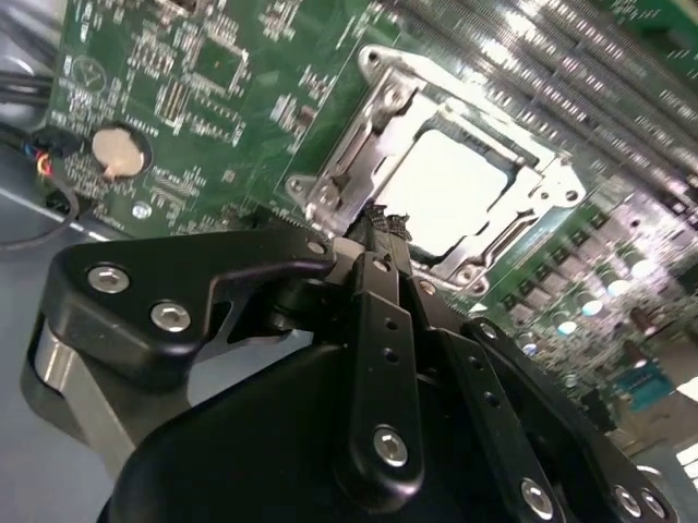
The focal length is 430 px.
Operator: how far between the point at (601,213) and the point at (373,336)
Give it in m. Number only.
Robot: 0.136
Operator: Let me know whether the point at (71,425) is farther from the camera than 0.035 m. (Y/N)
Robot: Y.
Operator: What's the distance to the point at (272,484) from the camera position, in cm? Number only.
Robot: 5.7
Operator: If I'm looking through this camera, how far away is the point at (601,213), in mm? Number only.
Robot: 173
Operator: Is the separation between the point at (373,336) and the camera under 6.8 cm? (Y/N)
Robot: N.
